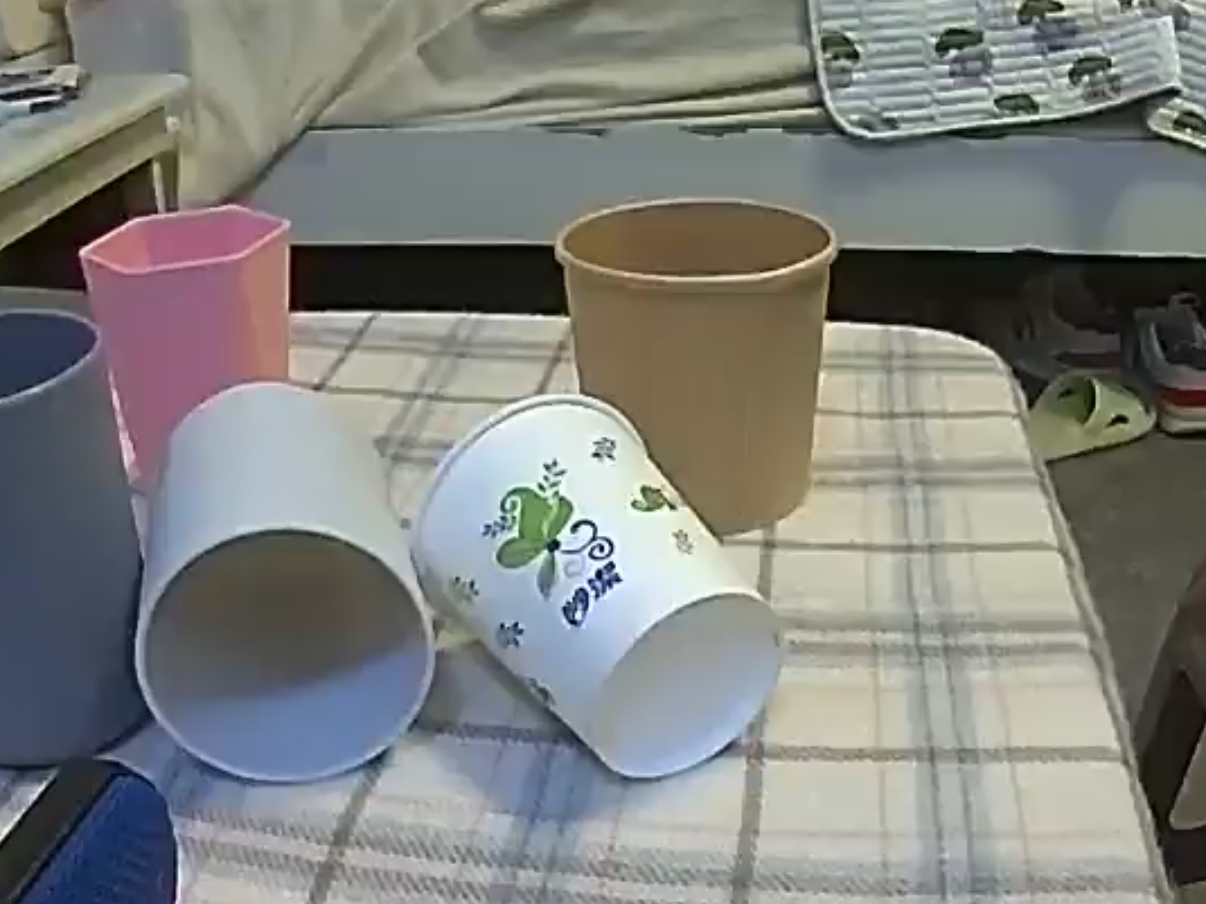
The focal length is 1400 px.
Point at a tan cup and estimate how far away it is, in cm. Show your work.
Pixel: (697, 348)
Endpoints: (572, 348), (818, 378)
Span in pixels = √((818 - 572)² + (378 - 348)²) = 248 px
Physical span ≈ 7.5 cm
Depth = focal length · physical span / span in pixels = 1400 · 7.5 / 248 = 42.3 cm
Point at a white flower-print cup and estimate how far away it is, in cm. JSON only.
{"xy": [589, 573], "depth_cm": 30.8}
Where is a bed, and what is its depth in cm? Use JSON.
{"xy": [875, 37], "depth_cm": 143.7}
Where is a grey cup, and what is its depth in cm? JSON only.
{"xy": [3, 530], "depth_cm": 28.1}
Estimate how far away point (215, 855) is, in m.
0.29
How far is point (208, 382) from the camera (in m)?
0.40
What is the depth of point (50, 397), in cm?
28.1
